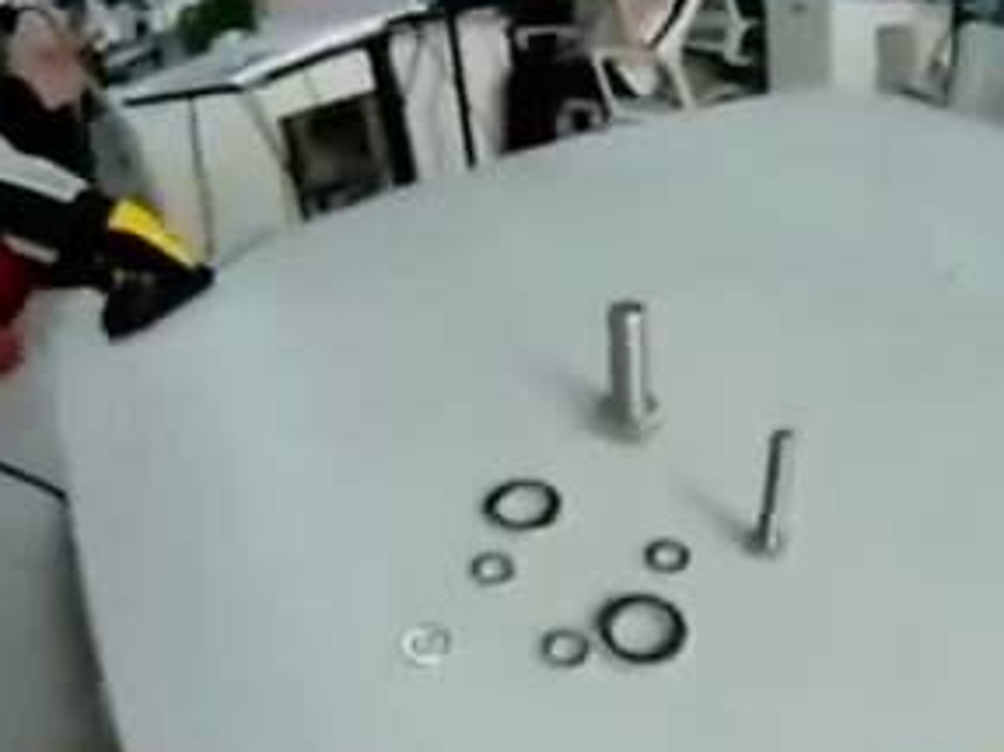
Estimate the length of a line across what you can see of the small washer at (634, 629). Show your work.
Real size ≈ 3.4 cm
Edges: (599, 629), (687, 629)
Size in pixels = 687 - 599 = 88 px
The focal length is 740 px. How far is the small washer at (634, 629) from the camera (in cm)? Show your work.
Distance from the camera = focal length · real size / size in pixels = 740 · 3.4 / 88 = 28.6 cm
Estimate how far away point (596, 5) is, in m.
2.087
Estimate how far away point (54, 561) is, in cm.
35.3
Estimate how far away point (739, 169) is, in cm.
67.3
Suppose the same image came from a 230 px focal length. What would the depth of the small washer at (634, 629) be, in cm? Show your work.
Distance from the camera = focal length · real size / size in pixels = 230 · 3.4 / 88 = 8.9 cm
